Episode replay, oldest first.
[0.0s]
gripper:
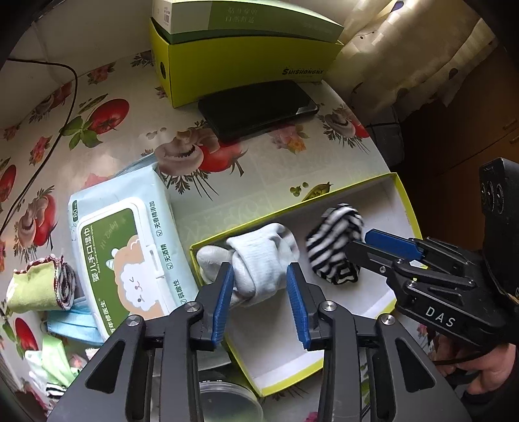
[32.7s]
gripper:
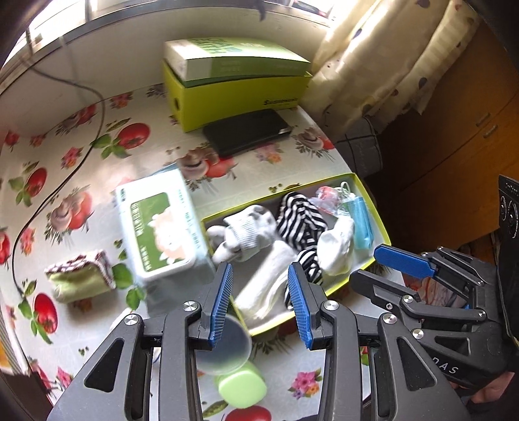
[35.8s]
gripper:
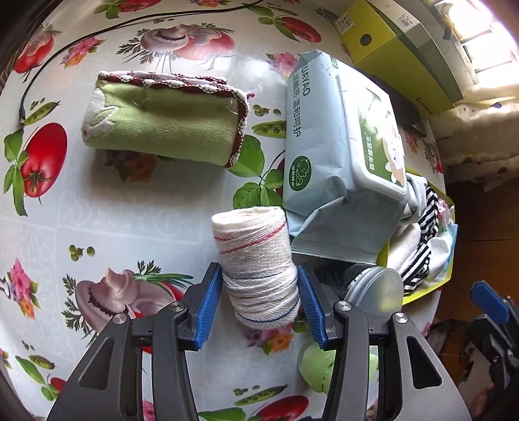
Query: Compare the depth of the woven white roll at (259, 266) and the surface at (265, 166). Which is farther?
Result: The surface at (265, 166)
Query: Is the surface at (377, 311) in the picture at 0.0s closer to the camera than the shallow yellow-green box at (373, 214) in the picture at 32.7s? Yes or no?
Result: Yes
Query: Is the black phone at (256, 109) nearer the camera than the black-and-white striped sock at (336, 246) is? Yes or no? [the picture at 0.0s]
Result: No
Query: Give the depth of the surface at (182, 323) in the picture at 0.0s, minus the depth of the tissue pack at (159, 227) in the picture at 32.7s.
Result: -12.0 centimetres
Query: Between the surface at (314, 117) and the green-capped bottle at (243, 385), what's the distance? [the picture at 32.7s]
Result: Approx. 53.9 centimetres
